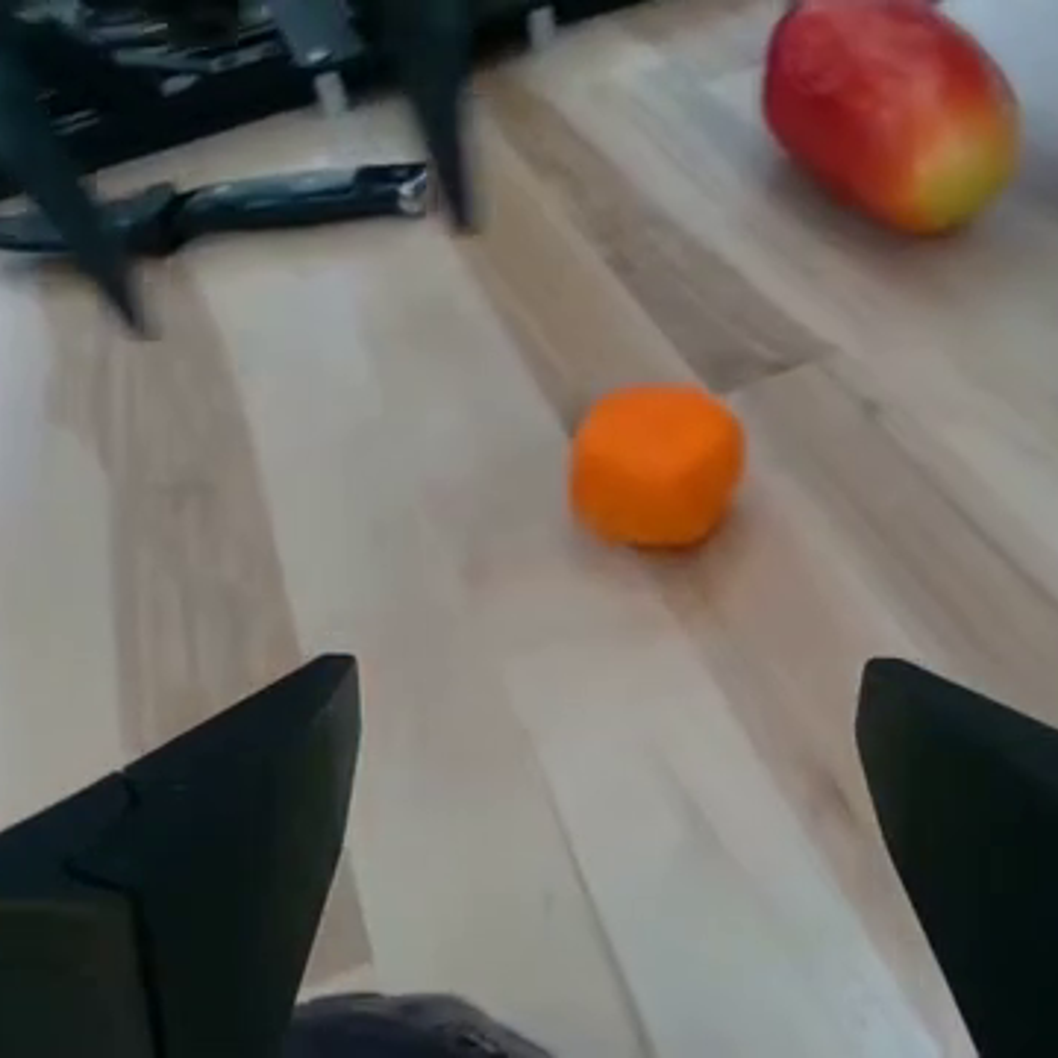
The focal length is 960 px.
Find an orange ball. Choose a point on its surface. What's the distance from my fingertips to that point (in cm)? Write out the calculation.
Where the fingertips would meet: pixel (616, 699), depth ≈ 10.9 cm
Orange ball: pixel (656, 465), depth ≈ 21.8 cm
Ahead = object depth - fingertip depth = 21.8 - 10.9 = 10.9 cm
Right of the fingertips ≈ 2.0 cm
Down from the fingertips ≈ -3.5 cm
Distance = √(ahead² + right² + down²) = √(10.9² + 2.0² + (-3.5)²) = 11.6 cm
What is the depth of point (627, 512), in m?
0.221
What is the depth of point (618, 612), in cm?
23.0
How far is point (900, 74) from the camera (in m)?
0.288
